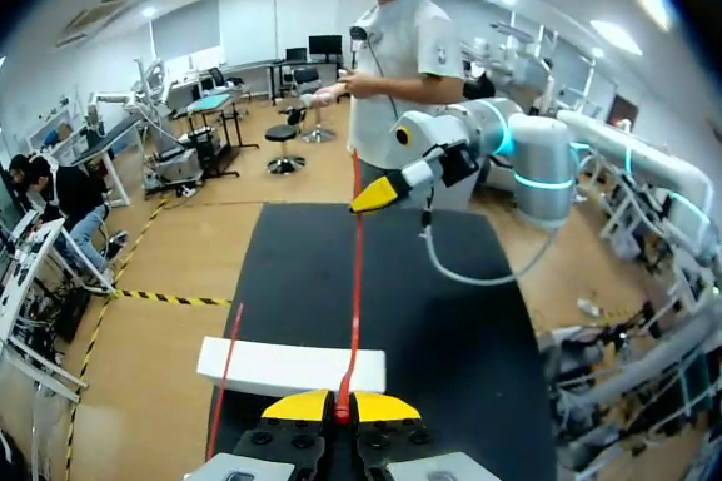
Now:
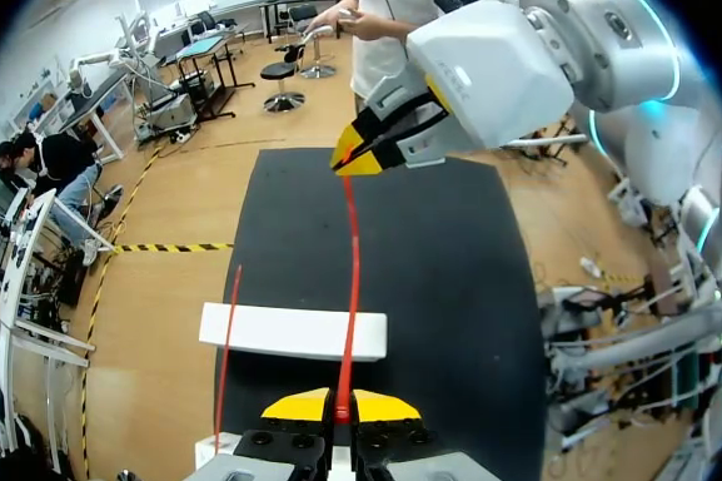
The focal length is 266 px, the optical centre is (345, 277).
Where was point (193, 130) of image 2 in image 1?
[198, 186]
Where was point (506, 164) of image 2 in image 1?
[499, 218]
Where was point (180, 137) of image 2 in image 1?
[186, 191]
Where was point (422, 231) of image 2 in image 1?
[418, 278]
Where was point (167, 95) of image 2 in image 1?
[175, 148]
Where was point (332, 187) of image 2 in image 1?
[331, 240]
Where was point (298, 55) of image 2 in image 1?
[300, 118]
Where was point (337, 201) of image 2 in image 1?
[336, 251]
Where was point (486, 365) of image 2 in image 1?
[489, 402]
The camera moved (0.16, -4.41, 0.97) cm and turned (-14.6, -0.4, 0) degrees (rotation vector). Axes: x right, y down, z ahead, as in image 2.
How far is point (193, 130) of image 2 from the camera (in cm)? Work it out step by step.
Same point in image 1: (198, 186)
Lens distortion: too large to triangulate
Depth ≈ 180.8 cm
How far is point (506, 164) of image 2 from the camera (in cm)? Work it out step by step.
Same point in image 1: (499, 218)
Lens distortion: too large to triangulate
Depth ≈ 175.6 cm
